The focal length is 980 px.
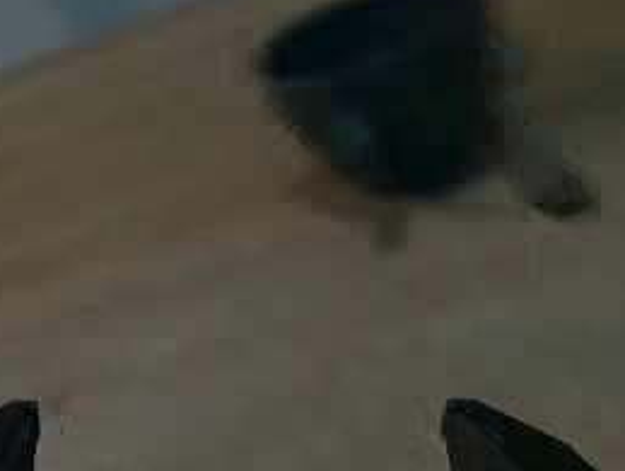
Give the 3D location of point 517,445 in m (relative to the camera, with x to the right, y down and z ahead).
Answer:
(0.020, 0.021, 0.101)

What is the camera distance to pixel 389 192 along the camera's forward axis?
39.9cm

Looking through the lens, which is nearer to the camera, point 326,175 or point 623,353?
point 623,353

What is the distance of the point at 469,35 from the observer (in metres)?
0.386

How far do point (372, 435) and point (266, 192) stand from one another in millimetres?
187

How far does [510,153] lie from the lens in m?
0.392

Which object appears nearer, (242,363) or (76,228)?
(242,363)

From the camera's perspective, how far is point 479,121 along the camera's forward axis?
406 millimetres

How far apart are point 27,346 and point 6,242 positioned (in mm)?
121

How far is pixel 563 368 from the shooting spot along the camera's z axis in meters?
0.272

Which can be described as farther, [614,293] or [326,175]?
[326,175]

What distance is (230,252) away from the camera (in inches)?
15.68

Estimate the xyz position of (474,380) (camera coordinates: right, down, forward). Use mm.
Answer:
(43, 40, 278)

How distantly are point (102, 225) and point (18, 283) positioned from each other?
0.052 meters

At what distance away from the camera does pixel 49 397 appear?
1.133ft

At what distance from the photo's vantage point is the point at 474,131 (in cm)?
40.6

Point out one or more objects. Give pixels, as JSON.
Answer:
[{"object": "cup", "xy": [389, 78]}]

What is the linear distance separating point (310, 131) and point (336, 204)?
0.033m
